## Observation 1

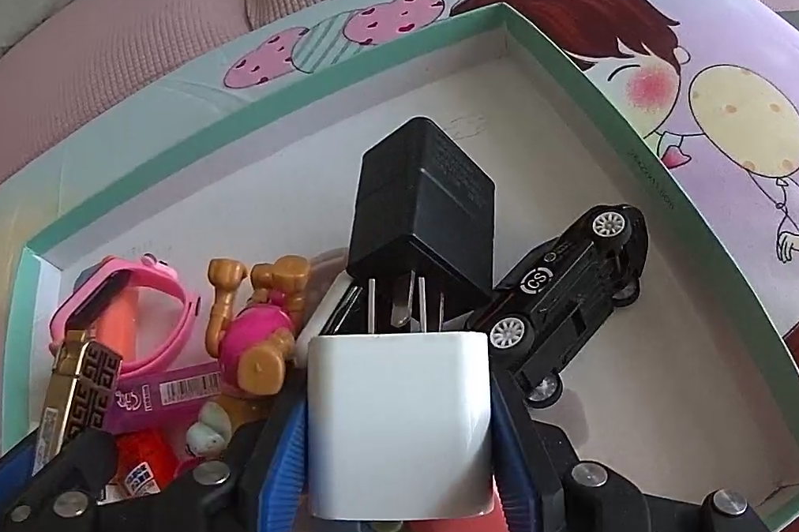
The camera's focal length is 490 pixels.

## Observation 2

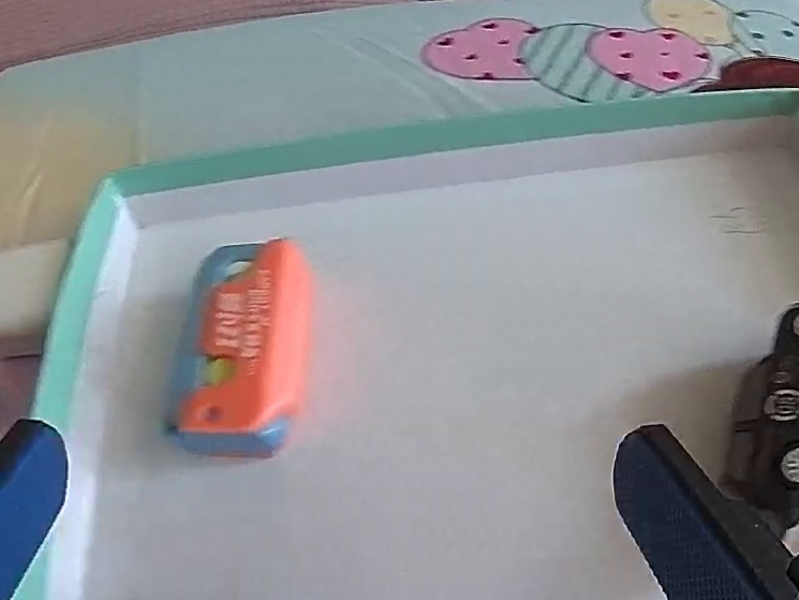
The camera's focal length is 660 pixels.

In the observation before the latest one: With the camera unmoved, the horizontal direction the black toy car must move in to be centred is left.
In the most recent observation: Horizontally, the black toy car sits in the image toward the right.
